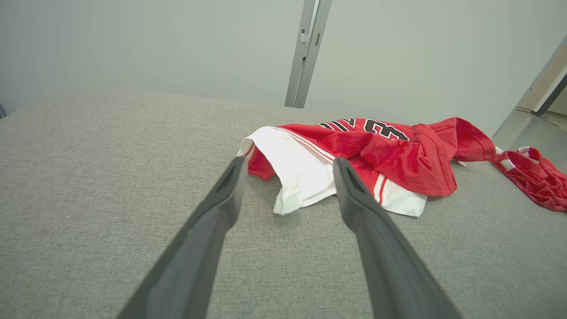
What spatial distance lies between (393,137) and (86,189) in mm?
417

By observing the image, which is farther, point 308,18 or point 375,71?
point 375,71

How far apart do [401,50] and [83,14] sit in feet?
3.169

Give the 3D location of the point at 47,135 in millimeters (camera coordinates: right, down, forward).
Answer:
(-299, -21, 260)

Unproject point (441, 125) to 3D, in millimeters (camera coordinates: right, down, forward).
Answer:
(264, -45, 357)

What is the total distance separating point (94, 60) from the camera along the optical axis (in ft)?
2.070

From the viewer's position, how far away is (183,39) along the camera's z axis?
633 mm

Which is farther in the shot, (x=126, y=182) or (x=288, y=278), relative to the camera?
(x=126, y=182)

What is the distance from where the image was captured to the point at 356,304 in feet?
0.580

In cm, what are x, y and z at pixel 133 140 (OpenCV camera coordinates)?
(-19.3, -1.5, 27.5)

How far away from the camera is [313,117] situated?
0.448 metres

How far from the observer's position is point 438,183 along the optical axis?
0.273 metres

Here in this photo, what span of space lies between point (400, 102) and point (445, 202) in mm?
654

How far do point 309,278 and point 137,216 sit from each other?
0.164 meters

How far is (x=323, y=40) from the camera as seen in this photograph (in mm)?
683

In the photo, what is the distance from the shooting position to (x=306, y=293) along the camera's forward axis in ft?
0.575

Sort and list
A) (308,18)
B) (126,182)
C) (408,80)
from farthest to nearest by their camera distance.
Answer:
1. (408,80)
2. (308,18)
3. (126,182)

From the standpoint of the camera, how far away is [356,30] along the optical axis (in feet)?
2.223

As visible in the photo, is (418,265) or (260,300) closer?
(418,265)

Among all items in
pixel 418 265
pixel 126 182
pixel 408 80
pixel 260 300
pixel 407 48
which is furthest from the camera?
pixel 408 80

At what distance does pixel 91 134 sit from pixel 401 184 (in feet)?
1.342

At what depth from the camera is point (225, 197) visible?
8.1cm

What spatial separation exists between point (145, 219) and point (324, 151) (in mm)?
212
